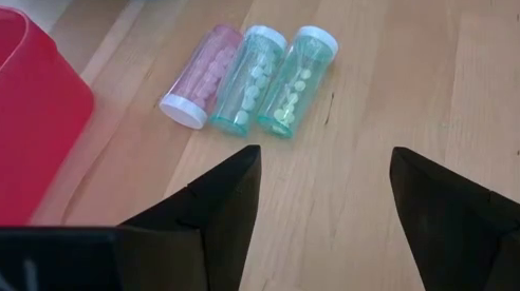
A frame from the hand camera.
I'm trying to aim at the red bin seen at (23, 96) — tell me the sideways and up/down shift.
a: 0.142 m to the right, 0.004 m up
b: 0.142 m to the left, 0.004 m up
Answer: b
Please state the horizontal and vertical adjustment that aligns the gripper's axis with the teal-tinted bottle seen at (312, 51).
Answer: 0.001 m to the left, 0.018 m up
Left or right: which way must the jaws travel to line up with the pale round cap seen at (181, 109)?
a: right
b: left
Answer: b
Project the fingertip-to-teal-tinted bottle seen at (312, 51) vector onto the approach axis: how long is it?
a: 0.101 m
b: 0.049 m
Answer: a
